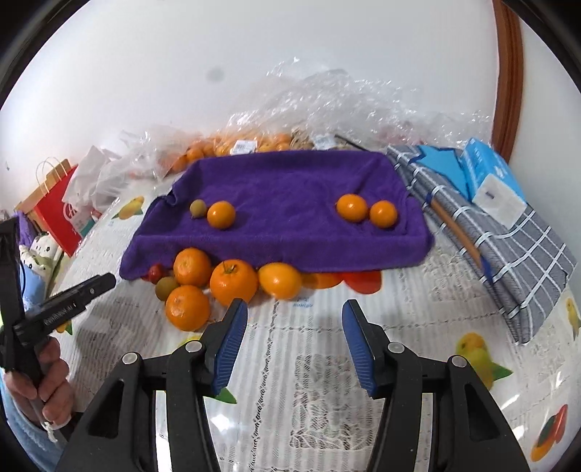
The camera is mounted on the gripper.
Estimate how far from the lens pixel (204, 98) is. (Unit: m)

0.419

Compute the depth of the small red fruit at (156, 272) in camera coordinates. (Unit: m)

0.211

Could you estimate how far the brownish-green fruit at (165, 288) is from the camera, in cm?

19.1

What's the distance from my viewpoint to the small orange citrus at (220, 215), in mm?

252

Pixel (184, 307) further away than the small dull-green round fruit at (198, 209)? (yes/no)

No

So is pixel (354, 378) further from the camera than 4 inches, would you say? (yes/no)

Yes

